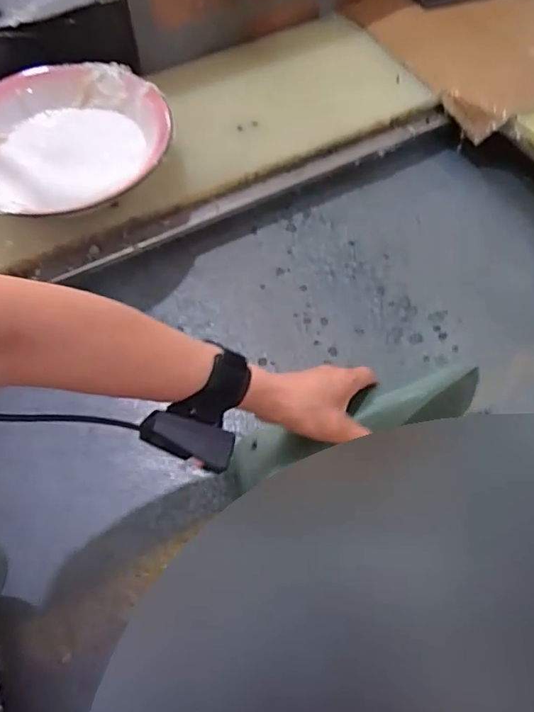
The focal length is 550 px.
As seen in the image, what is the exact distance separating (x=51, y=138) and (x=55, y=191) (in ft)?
0.285

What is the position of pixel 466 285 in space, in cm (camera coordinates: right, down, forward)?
(23.5, -8.4, 66.4)

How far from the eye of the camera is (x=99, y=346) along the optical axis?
0.374 meters

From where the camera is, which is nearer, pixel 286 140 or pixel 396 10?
pixel 286 140

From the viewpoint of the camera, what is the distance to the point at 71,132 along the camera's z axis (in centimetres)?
65.6

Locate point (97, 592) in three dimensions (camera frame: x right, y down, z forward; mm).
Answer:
(-152, 210, 502)

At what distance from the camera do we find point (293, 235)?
2.294ft

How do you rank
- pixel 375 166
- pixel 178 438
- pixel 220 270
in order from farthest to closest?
pixel 375 166 → pixel 220 270 → pixel 178 438

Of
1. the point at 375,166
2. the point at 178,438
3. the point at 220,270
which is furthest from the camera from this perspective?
the point at 375,166

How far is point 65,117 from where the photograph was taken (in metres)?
0.667

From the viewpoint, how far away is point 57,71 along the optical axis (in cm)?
66.5

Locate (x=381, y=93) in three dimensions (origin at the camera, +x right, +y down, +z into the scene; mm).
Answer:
(158, -363, 751)

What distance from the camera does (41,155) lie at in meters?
0.643

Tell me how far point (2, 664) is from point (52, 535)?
0.107 m

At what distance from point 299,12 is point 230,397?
0.674 m

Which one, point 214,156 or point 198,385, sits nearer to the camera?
point 198,385

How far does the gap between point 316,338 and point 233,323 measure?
0.324ft

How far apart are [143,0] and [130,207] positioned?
0.288m

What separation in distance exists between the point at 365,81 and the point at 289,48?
0.458 ft

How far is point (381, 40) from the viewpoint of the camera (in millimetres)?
822

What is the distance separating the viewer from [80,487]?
55.0 centimetres

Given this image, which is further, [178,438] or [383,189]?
[383,189]

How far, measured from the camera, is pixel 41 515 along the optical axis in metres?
0.538
